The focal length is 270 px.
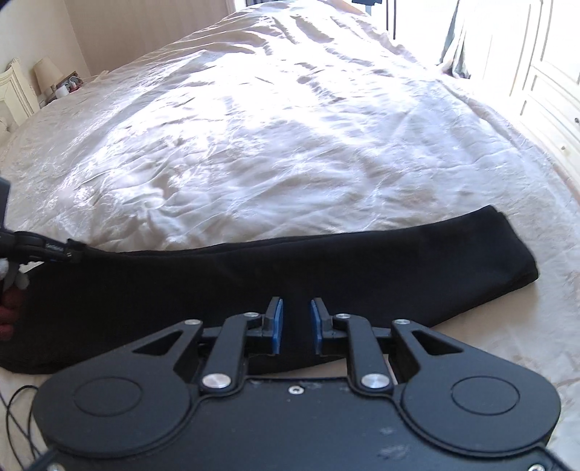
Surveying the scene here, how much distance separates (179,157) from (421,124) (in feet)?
1.306

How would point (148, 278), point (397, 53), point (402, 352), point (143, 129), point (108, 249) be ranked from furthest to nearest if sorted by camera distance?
1. point (397, 53)
2. point (143, 129)
3. point (108, 249)
4. point (148, 278)
5. point (402, 352)

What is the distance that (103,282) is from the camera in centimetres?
25.5

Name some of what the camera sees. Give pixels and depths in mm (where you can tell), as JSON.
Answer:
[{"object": "pants", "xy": [290, 266], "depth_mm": 248}, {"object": "thin black cable", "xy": [8, 409]}, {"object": "lamp", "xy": [47, 74]}]

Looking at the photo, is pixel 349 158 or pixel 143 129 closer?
pixel 349 158

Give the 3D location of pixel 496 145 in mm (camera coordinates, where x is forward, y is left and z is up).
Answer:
(329, -315, 148)

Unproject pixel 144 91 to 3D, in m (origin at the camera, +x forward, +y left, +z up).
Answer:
(0.677, 0.495, 0.471)

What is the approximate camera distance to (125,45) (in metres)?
1.480

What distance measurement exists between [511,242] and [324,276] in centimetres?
21.0

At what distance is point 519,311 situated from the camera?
0.623 feet

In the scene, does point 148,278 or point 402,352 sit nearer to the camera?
point 402,352

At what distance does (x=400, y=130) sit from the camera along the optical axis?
37.9 centimetres

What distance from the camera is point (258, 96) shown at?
493mm

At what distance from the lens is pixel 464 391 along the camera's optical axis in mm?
46

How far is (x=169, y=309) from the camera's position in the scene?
238 millimetres

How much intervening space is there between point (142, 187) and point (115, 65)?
2330mm

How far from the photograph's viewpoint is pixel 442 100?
43.6 cm

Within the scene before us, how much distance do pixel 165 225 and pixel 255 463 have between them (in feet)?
1.049
